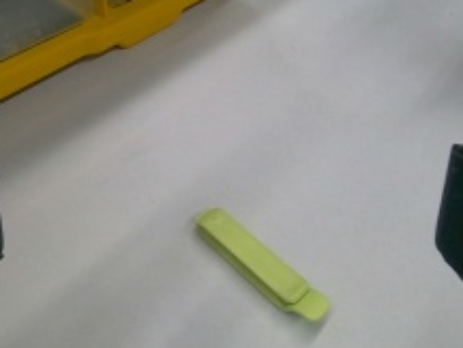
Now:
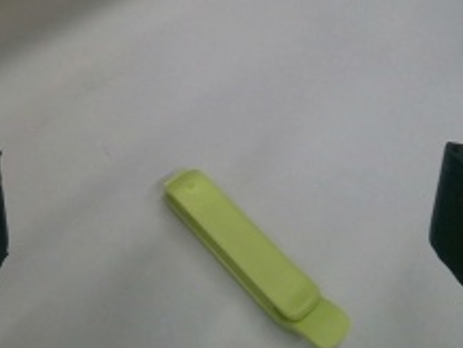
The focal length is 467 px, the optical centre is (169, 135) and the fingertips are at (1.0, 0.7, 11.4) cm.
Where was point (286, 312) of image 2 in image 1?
[285, 298]
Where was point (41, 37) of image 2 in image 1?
[94, 120]
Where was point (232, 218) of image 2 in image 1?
[245, 238]
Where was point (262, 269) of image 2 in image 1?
[267, 271]
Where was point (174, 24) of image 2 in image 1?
[192, 105]
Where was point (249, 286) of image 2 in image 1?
[258, 283]
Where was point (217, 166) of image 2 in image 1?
[234, 205]
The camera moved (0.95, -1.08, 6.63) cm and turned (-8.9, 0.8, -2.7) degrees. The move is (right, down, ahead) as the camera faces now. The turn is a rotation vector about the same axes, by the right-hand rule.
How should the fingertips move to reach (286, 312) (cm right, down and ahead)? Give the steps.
In image 1: (285, 298)
Lens distortion: small
Without the rotation = (285, 298) rotated by (8.9, -0.8, 2.7) degrees = (268, 225)
Parallax in y = 225 - 312 = -87 px
Pixels from centre = 225 - 135 = 90 px
Depth = (focal length * move down - pixels from centre * move ahead) / parallax = (467 * (-1.08) - 90 * 6.63) / (-87) = (-504.36 - 596.7) / (-87) = -1101.06 / (-87) = 12.7 cm
Right of the camera = (x - centre x) * depth / focal length = (286 - 169) * 12.7 / 467 = 3.2 cm
Down from the camera = (y - centre y) * depth / focal length = (312 - 135) * 12.7 / 467 = 4.8 cm
Offset = (right, down, depth) - fingertips = (3.2, 4.8, 12.7) - (1.0, 0.7, 11.4) = (2.2, 4.1, 1.3) cm
Between the fingers? no
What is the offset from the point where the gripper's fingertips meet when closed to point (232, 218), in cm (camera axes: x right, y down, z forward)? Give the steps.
In image 1: (245, 238)
Lens distortion: small
Without the rotation = (245, 238) rotated by (8.9, -0.8, 2.7) degrees = (234, 167)
Parallax in y = 167 - 218 = -51 px
Pixels from centre = 167 - 135 = 32 px
Depth = (focal length * move down - pixels from centre * move ahead) / parallax = (467 * (-1.08) - 32 * 6.63) / (-51) = (-504.36 - 212.16) / (-51) = -716.52 / (-51) = 14.0 cm
Right of the camera = (x - centre x) * depth / focal length = (232 - 169) * 14.0 / 467 = 1.9 cm
Down from the camera = (y - centre y) * depth / focal length = (218 - 135) * 14.0 / 467 = 2.5 cm
Offset = (right, down, depth) - fingertips = (1.9, 2.5, 14.0) - (1.0, 0.7, 11.4) = (0.9, 1.8, 2.6) cm
Between the fingers? no
